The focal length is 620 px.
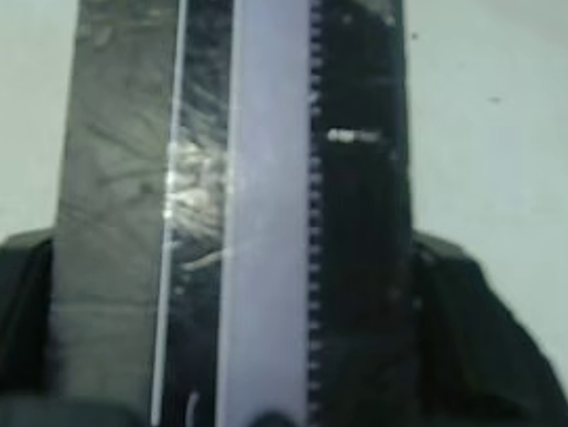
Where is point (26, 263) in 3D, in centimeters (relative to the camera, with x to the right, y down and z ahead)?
(-3.7, 0.7, 8.7)

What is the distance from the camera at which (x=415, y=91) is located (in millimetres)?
194

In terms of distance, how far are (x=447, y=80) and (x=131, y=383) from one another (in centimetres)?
15.4

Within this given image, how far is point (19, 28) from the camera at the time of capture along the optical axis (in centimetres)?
14.5

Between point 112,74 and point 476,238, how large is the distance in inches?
4.42

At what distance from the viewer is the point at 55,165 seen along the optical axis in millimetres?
131

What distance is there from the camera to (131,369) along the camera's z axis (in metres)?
0.08

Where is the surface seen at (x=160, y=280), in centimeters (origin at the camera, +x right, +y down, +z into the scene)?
(-1.8, 1.0, 8.8)

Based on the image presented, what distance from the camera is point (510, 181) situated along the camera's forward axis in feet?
0.63

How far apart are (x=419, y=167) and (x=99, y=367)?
0.394ft

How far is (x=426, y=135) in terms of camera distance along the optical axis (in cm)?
18.6

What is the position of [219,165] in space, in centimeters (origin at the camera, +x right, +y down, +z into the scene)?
(-1.0, -0.7, 9.6)

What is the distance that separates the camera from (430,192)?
0.576 feet

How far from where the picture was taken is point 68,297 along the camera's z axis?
8.6cm

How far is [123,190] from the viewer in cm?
9.3
